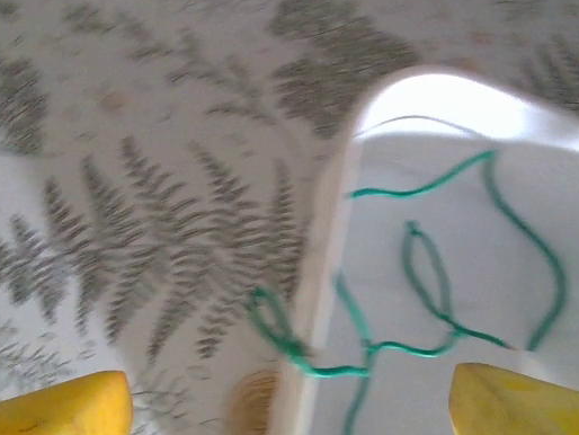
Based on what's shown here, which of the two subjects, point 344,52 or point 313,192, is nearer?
point 313,192

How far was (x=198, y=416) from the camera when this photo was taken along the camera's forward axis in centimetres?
18.1

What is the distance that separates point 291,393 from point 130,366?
70 millimetres

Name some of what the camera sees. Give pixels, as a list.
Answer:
- green cable (340, 372)
- white bin (323, 251)

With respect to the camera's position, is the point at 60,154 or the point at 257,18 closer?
the point at 60,154

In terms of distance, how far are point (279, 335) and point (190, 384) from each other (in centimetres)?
4.4

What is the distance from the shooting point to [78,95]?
0.653 ft

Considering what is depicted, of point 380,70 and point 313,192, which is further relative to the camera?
point 380,70

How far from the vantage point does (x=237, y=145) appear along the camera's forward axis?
215 millimetres

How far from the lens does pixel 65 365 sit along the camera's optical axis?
0.562 ft

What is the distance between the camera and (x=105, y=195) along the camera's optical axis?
192 millimetres

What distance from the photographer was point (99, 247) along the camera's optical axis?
0.19 m

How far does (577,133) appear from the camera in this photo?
0.20 meters

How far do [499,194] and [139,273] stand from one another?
197mm

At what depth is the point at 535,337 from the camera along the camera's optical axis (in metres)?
0.23

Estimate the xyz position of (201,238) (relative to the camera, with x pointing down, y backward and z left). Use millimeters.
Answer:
(10, -199, 40)

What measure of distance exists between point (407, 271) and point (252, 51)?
0.14 m

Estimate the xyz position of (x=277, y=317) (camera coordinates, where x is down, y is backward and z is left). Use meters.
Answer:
(0.046, -0.200, 0.005)
